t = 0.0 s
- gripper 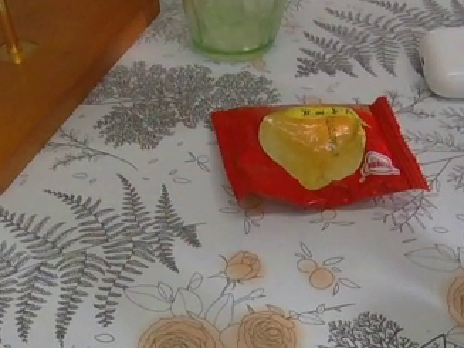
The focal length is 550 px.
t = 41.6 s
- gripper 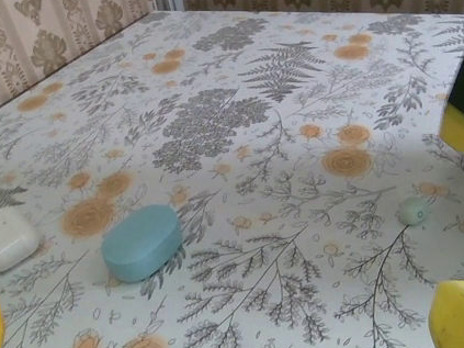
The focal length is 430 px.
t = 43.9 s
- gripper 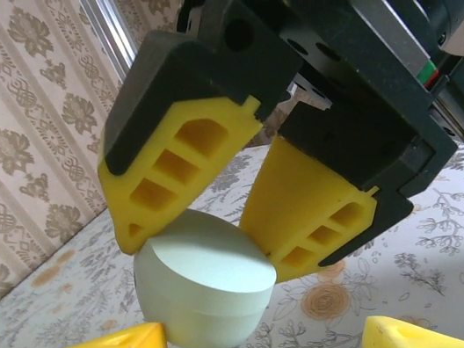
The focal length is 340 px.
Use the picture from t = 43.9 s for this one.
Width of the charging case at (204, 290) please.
4.1 centimeters

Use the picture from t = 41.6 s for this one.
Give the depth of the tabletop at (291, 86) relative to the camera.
47.7 centimeters

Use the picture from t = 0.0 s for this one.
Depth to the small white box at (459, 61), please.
33.9 centimeters

